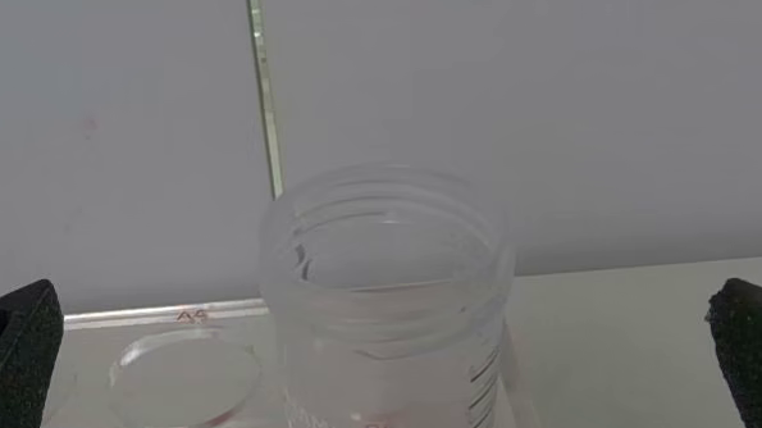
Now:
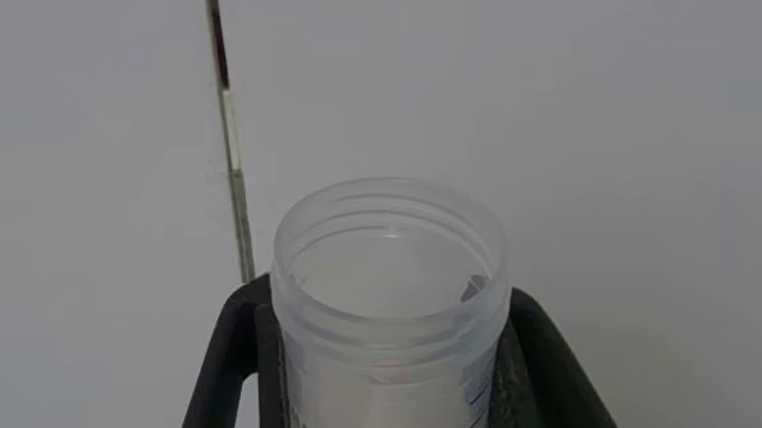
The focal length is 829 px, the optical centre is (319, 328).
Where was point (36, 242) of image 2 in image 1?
out of view
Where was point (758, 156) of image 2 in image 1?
out of view
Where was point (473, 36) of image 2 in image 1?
out of view
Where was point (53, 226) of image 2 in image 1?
out of view
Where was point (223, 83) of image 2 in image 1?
out of view
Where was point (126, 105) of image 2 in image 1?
out of view
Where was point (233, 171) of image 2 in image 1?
out of view
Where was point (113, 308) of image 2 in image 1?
out of view
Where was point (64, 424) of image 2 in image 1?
out of view
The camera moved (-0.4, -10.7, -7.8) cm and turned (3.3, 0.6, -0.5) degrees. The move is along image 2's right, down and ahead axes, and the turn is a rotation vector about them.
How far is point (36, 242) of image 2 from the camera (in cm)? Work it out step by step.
Match in image 1: out of view, so can't triangulate
Depth ≈ 28.5 cm
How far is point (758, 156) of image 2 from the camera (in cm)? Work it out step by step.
Match in image 1: out of view, so can't triangulate
Depth ≈ 27.7 cm
